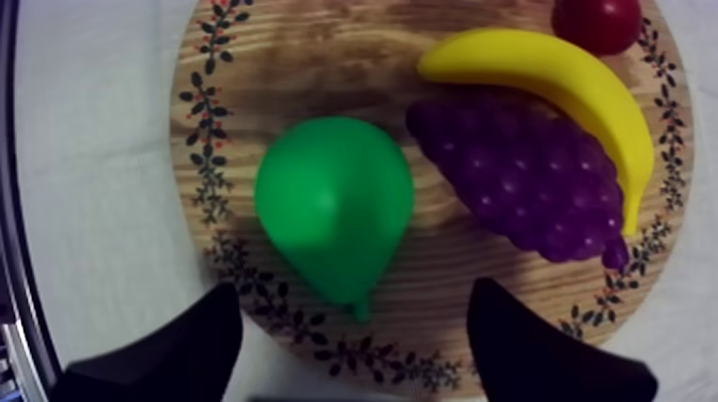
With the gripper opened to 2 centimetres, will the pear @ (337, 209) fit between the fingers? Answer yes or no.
no
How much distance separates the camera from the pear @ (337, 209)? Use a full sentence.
The pear @ (337, 209) is at a depth of 0.144 metres.
